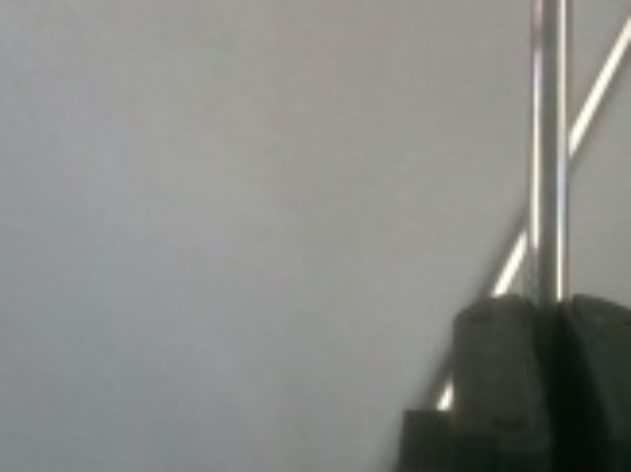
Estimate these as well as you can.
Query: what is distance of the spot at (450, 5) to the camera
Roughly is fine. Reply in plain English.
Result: Looks like 18 cm.
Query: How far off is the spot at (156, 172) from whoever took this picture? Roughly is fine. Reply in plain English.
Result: Maybe 18 cm.
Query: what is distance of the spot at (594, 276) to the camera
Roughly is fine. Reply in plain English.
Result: Estimated at 17 cm.
